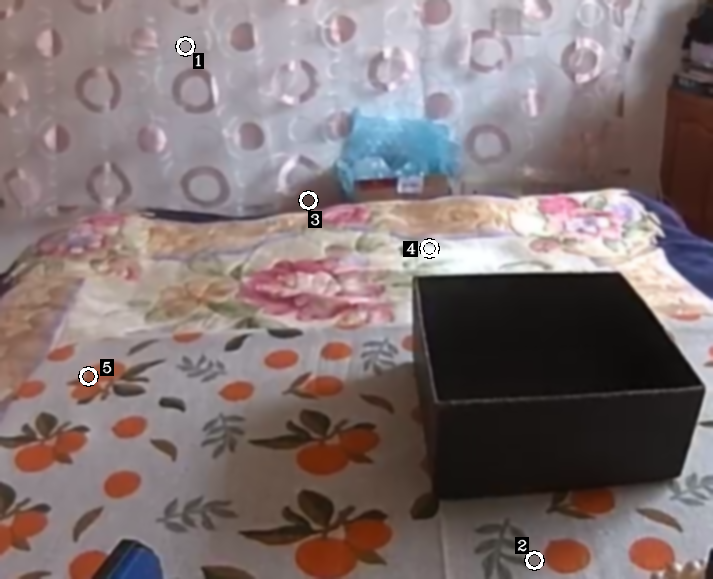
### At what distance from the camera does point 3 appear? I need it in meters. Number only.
2.21

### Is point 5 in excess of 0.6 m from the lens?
no

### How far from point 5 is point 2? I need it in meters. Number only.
0.30

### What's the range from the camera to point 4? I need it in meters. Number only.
1.37

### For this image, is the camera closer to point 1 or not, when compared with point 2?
no

